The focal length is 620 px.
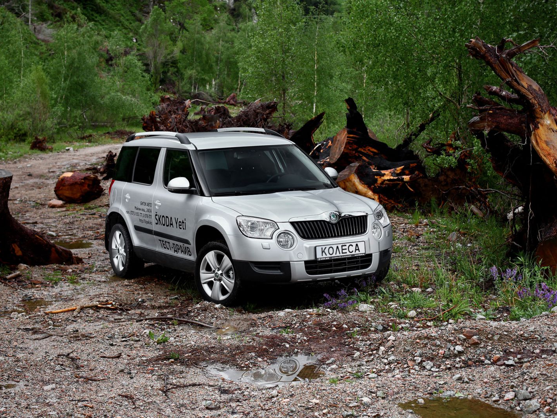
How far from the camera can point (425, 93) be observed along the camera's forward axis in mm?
13271

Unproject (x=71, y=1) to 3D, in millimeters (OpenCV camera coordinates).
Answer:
(-25120, -25084, 75240)

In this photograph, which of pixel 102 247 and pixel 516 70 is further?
pixel 102 247

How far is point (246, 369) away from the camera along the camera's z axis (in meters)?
5.14

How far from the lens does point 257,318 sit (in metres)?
6.42

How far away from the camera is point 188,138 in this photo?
7.94m

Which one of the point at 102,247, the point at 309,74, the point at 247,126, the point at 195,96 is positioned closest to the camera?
the point at 102,247

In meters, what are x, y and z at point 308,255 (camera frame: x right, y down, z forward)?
(0.31, 0.48, 6.41)

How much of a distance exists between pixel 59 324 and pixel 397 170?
7.59 m

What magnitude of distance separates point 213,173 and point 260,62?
20300 mm

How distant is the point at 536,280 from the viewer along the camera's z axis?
21.8 ft

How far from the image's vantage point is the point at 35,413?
14.0ft

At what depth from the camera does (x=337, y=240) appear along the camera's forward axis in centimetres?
656

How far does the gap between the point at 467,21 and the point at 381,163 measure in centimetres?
322

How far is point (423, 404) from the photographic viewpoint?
4.19 m

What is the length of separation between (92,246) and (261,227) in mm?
6307

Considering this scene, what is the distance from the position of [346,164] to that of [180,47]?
58.7 meters

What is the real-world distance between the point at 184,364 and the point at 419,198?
801cm

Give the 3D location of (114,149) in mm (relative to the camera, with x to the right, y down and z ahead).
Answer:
(-7719, -2802, 29203)

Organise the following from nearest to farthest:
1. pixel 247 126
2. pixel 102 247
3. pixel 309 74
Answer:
pixel 102 247, pixel 247 126, pixel 309 74

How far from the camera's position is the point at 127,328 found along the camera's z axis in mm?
6386

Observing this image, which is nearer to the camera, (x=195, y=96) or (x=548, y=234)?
(x=548, y=234)

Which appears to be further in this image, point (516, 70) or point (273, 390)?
point (516, 70)
